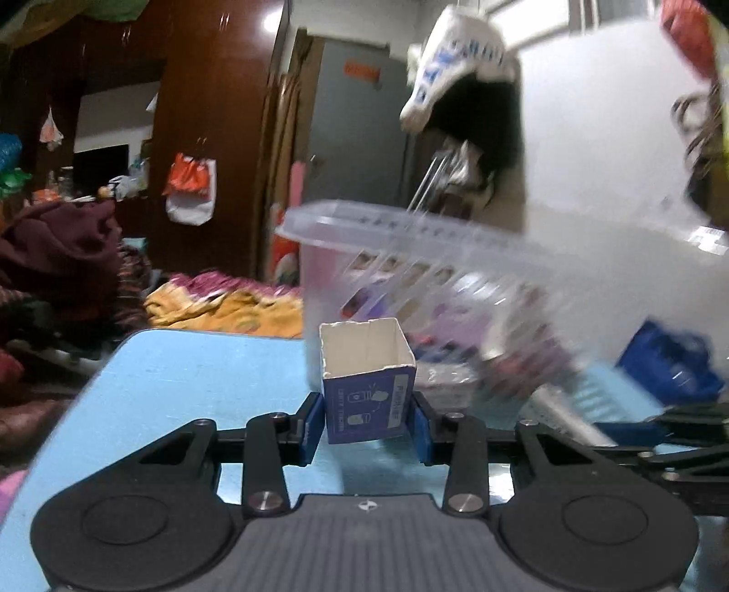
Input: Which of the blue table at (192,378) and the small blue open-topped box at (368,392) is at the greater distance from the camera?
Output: The blue table.
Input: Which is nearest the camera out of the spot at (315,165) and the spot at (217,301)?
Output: The spot at (217,301).
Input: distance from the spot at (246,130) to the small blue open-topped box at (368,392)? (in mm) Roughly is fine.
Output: 2265mm.
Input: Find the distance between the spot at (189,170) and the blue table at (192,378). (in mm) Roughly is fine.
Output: 2113mm.
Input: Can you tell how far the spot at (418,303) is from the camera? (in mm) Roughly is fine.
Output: 199mm.
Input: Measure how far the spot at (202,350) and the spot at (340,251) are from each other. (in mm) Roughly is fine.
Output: 175mm.
